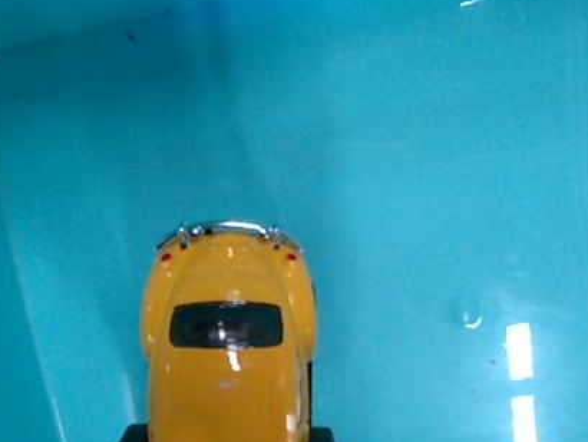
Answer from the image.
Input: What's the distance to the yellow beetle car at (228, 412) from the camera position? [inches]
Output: 5.2 in
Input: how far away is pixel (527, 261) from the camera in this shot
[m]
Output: 0.182 m
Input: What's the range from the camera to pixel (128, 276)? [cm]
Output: 18.9 cm
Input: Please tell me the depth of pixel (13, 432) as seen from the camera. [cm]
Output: 17.6 cm
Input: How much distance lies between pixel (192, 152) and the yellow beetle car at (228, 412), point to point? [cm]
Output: 8.8 cm
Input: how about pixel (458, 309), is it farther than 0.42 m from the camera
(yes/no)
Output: no
